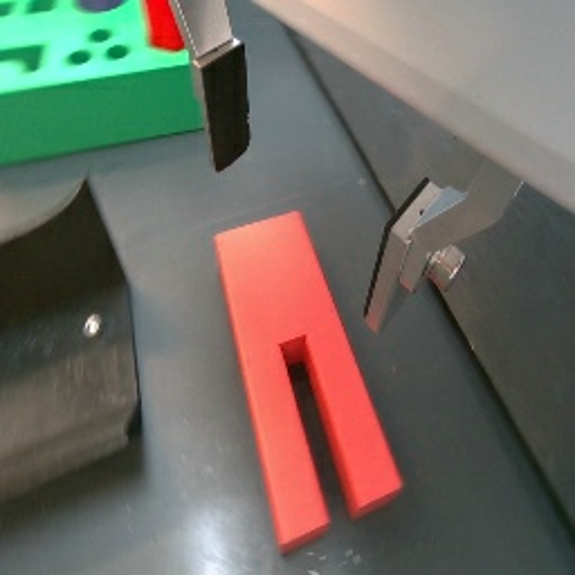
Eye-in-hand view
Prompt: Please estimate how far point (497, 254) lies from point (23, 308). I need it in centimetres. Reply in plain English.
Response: distance from point (497, 254) to point (23, 308) is roughly 30.5 centimetres

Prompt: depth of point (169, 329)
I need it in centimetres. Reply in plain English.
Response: Along the camera's viewing axis, point (169, 329) is 23.6 centimetres out.

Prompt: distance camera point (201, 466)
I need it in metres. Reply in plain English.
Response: Measured from the camera, point (201, 466) is 0.195 metres away.

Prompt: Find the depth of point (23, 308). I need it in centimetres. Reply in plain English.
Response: The estimated depth of point (23, 308) from the camera is 22.5 centimetres.

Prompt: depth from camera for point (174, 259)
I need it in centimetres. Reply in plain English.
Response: Point (174, 259) has a depth from the camera of 26.4 centimetres.

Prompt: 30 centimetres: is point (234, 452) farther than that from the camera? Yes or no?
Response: no

